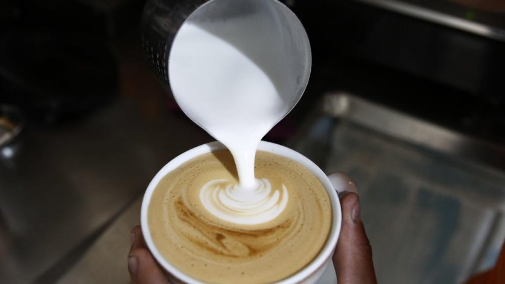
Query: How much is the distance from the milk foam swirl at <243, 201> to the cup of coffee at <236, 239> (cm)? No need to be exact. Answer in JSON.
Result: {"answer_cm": 3}
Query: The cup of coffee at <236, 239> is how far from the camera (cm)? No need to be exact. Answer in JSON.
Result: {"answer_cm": 37}
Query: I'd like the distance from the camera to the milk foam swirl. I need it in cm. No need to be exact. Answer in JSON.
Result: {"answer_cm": 39}
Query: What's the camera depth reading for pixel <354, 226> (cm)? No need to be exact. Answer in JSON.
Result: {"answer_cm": 38}
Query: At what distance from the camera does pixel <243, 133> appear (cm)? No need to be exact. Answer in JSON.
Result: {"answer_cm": 40}
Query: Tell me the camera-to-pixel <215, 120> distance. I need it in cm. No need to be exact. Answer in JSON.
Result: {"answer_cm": 39}
